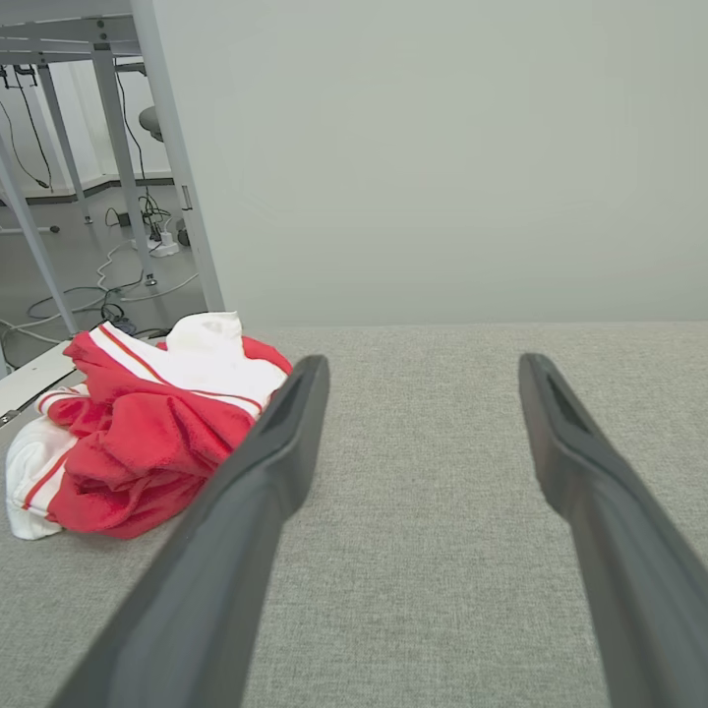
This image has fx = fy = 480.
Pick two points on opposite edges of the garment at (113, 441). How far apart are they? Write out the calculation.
Physical span ≈ 19.1 cm
Opposite edges: (34, 537), (221, 313)
Span in the image = √((221 - 34)² + (537 - 313)²) = 292 px
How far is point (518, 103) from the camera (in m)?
0.584
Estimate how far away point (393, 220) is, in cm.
67.0
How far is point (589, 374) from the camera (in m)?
0.381
